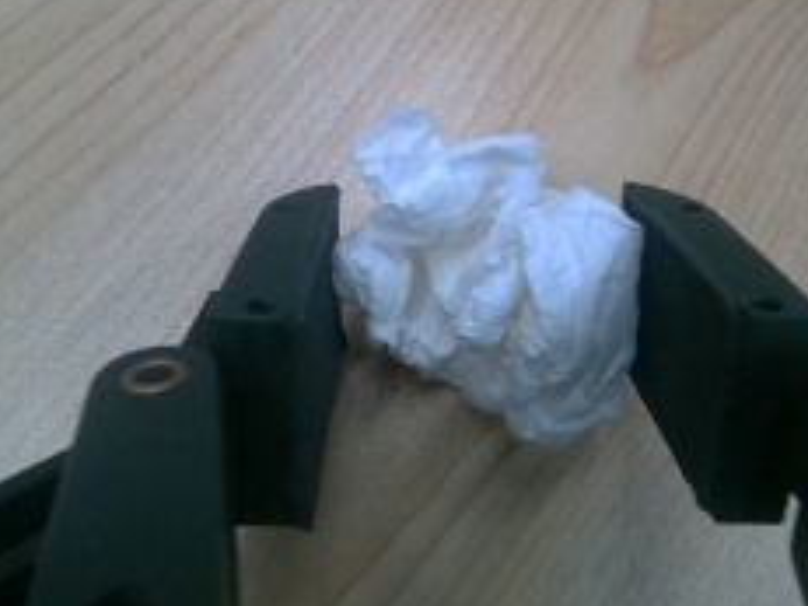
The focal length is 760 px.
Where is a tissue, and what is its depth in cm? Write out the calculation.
Pixel: (487, 264)
Endpoints: (336, 247), (634, 311)
Apparent span = √((634 − 336)² + (311 − 247)²) = 305 px
True span ≈ 3.5 cm
Depth = focal length × true span / apparent span = 760 × 3.5 / 305 = 8.7 cm
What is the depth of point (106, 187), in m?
0.12
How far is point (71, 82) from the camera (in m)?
0.12
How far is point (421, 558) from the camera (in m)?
0.10
